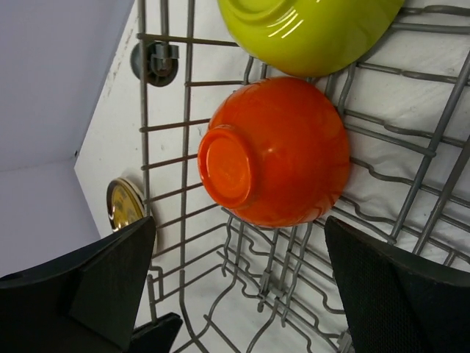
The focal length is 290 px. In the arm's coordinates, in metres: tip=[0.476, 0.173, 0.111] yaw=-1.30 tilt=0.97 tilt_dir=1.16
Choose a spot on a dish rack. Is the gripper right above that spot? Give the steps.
Dish rack: pixel (276, 271)
Spot straight below the gripper: (277, 200)
Offset right in the picture ≈ -0.045 m
Offset up in the picture ≈ -0.102 m
Picture right, in the arm's axes = (cos(yaw), sin(yaw)) = (cos(-1.30), sin(-1.30)) = (0.267, -0.964)
Picture up, in the arm's axes = (-sin(yaw), cos(yaw)) = (0.964, 0.267)
Move = offset right × picture right + offset up × picture up = -0.045 × (0.267, -0.964) + (-0.102) × (0.964, 0.267) = (-0.110, 0.016) m
Goal = tip + move = (0.476, 0.173) + (-0.110, 0.016) = (0.366, 0.189) m
Length of the move = √((-0.110)² + 0.016²) = 0.111 m
Lined up (within 0.02 m)? 0.111 ≥ 0.02, so no
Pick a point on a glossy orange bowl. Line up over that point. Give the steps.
Glossy orange bowl: pixel (273, 157)
Spot straight below the gripper: (277, 200)
Offset right in the picture ≈ -0.002 m
Offset up in the picture ≈ 0.026 m
Picture right, in the arm's axes = (cos(yaw), sin(yaw)) = (cos(-1.30), sin(-1.30)) = (0.267, -0.964)
Picture up, in the arm's axes = (-sin(yaw), cos(yaw)) = (0.964, 0.267)
Move = offset right × picture right + offset up × picture up = -0.002 × (0.267, -0.964) + 0.026 × (0.964, 0.267) = (0.025, 0.009) m
Goal = tip + move = (0.476, 0.173) + (0.025, 0.009) = (0.501, 0.182) m
Length of the move = √(0.025² + 0.009²) = 0.027 m
Lined up to begin with (within 0.02 m)? 0.027 ≥ 0.02, so no
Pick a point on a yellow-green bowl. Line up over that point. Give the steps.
Yellow-green bowl: pixel (312, 38)
Spot straight below the gripper: (277, 200)
Offset right in the picture ≈ 0.009 m
Offset up in the picture ≈ 0.086 m
Picture right, in the arm's axes = (cos(yaw), sin(yaw)) = (cos(-1.30), sin(-1.30)) = (0.267, -0.964)
Picture up, in the arm's axes = (-sin(yaw), cos(yaw)) = (0.964, 0.267)
Move = offset right × picture right + offset up × picture up = 0.009 × (0.267, -0.964) + 0.086 × (0.964, 0.267) = (0.085, 0.014) m
Goal = tip + move = (0.476, 0.173) + (0.085, 0.014) = (0.561, 0.187) m
Length of the move = √(0.085² + 0.014²) = 0.086 m
Lined up to begin with (within 0.02 m)? 0.086 ≥ 0.02, so no
